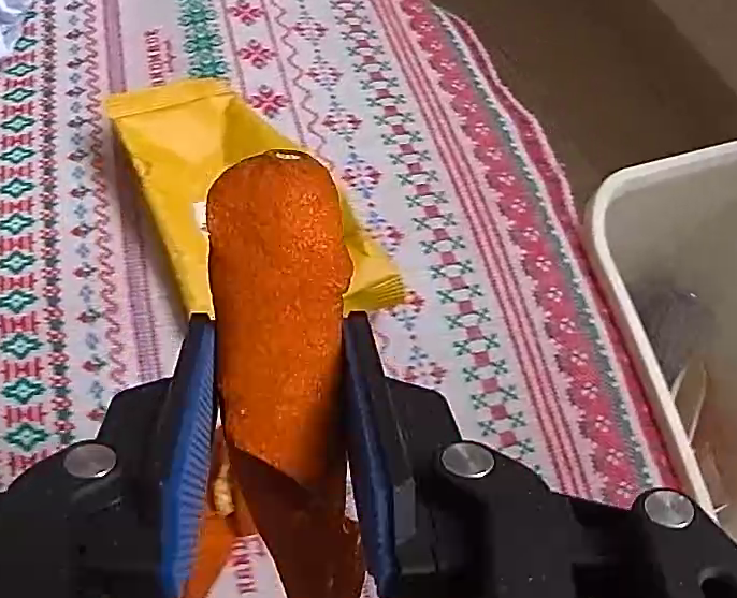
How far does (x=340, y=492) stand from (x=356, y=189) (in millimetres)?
187

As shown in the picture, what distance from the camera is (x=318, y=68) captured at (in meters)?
0.307

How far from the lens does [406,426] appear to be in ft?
0.312

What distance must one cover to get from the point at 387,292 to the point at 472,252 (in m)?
0.053

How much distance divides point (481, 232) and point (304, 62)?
0.119 m

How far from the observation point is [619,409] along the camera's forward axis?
26.4 cm

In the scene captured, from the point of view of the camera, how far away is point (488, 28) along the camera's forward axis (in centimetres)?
73.2

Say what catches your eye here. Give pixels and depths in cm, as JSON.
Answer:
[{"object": "orange peel", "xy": [277, 280], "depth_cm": 11.4}]

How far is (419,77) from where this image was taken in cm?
31.7

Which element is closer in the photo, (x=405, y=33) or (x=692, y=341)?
(x=405, y=33)

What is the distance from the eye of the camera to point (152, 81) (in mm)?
286

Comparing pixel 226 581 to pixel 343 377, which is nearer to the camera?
pixel 343 377

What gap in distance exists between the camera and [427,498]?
82 millimetres

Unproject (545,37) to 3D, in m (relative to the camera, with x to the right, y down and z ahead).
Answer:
(0.224, -0.309, 0.744)

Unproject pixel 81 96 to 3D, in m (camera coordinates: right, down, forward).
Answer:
(-0.133, -0.092, 0.276)

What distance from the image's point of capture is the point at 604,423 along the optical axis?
26.0cm

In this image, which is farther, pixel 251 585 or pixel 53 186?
pixel 53 186

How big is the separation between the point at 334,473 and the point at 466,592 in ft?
0.145
